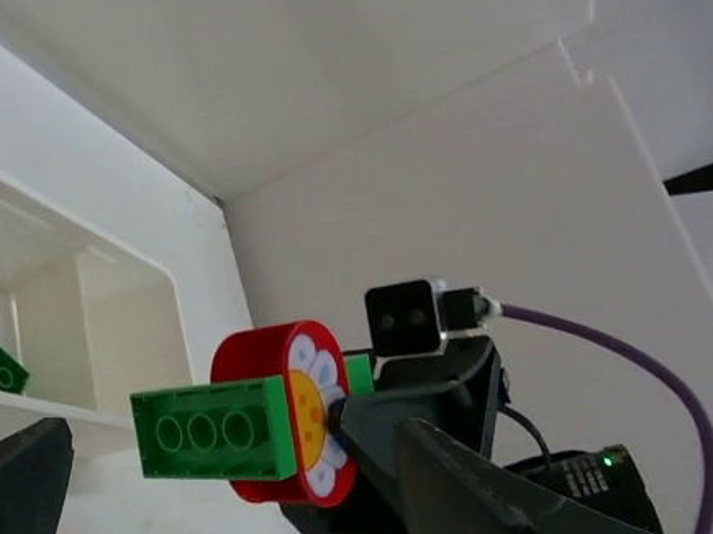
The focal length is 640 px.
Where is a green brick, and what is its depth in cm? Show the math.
Position in the image: (227, 429)
Edges: (208, 386), (219, 477)
Span in the image = √((219 - 208)² + (477 - 386)²) = 92 px
Physical span ≈ 3.0 cm
Depth = focal length × physical span / span in the image = 640 × 3.0 / 92 = 20.9 cm
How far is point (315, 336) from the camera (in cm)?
21.6
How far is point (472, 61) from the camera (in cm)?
82.2
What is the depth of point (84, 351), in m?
0.426
